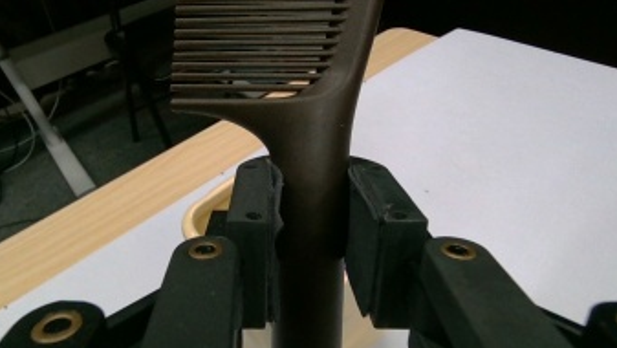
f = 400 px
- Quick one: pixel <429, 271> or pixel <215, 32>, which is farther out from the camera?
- pixel <215, 32>
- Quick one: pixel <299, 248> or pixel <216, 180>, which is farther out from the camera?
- pixel <216, 180>
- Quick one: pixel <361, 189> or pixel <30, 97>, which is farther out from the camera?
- pixel <30, 97>
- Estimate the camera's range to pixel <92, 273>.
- about 0.290 meters
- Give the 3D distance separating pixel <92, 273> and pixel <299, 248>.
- about 0.258 meters
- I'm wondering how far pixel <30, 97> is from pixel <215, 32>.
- about 1.529 meters
